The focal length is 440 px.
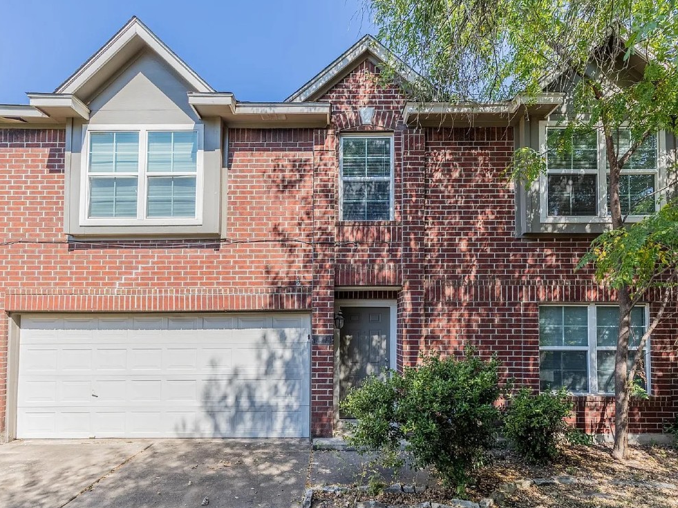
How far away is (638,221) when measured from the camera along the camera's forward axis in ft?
22.8

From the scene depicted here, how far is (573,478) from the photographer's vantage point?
540cm

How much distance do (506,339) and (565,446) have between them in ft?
5.43

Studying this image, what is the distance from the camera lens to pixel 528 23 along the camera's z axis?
5.79 meters

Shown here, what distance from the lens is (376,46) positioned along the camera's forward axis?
7.09m

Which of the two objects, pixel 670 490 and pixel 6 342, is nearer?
pixel 670 490

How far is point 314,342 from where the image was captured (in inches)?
270

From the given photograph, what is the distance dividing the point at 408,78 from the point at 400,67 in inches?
8.1

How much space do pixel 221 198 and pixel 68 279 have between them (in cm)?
277

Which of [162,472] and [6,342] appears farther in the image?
[6,342]

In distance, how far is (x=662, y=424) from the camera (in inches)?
274

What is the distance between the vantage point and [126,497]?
15.7 ft

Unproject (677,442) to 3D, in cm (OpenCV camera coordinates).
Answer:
(492, 274, 666)

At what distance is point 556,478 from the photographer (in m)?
5.40

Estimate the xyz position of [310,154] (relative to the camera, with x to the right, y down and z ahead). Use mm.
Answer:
(-472, -1622, 7132)

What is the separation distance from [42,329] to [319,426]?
4769 mm

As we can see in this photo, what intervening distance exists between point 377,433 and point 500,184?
449cm

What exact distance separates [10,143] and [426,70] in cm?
664

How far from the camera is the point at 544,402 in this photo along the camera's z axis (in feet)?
18.9

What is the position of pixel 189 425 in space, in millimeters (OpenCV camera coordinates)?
(-2426, 2772, 6943)
